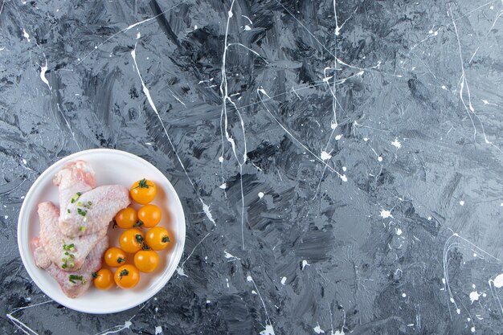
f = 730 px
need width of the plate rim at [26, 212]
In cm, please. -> Approximately 22.0 cm.
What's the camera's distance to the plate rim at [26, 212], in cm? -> I'd say 95.7 cm.
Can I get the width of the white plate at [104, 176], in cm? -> My estimate is 22.0 cm.
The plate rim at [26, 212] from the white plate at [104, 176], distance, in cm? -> My estimate is 11.0 cm.
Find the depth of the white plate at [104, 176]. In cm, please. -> Estimated at 98.2 cm.
